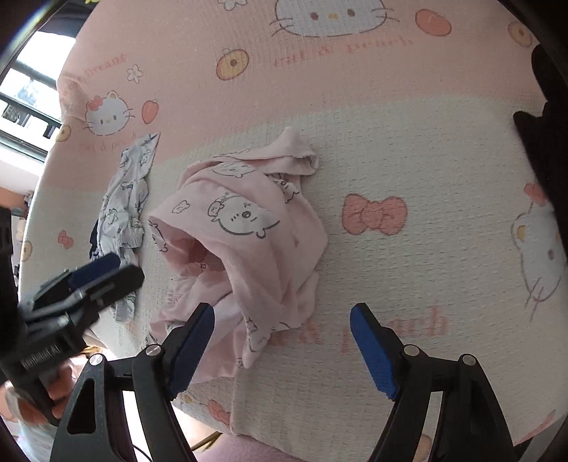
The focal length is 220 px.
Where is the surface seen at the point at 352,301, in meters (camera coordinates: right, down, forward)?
(0.053, 0.042, 0.164)

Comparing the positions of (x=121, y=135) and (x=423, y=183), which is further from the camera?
(x=121, y=135)

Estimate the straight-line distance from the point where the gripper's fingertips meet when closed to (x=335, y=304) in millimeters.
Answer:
56

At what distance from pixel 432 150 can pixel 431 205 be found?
0.185 feet

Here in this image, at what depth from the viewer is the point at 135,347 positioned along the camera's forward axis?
29.1 cm

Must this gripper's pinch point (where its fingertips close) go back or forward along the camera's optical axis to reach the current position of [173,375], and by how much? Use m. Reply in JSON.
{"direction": "back", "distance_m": 0.067}

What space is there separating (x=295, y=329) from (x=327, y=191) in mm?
124

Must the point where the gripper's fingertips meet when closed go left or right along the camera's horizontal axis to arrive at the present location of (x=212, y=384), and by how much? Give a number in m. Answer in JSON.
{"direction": "left", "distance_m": 0.081}

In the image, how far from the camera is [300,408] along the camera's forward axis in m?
0.159

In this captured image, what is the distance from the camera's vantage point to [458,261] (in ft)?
0.437

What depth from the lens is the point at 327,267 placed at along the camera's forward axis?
0.589ft

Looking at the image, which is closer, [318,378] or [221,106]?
[318,378]

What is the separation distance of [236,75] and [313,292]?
12.95 inches

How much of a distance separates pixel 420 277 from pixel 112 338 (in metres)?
0.541

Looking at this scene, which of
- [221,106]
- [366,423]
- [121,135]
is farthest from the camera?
[121,135]

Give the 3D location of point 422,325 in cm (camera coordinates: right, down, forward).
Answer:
(10.4, 5.9, 13.6)

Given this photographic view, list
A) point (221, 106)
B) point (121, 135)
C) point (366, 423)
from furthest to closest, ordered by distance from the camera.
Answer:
point (121, 135), point (221, 106), point (366, 423)

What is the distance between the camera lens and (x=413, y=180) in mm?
160

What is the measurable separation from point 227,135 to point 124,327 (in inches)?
14.98

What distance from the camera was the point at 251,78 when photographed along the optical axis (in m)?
0.256

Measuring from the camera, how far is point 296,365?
168 millimetres

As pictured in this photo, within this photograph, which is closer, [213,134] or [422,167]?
[422,167]

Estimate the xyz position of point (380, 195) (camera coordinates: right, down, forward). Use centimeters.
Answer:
(8.0, -4.3, 17.1)

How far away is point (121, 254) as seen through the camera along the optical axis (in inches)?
11.38

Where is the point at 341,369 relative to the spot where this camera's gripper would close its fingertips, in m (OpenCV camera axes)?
(0.044, 0.060, 0.024)

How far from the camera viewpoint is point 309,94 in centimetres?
22.3

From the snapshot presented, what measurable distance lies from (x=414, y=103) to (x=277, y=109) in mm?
166
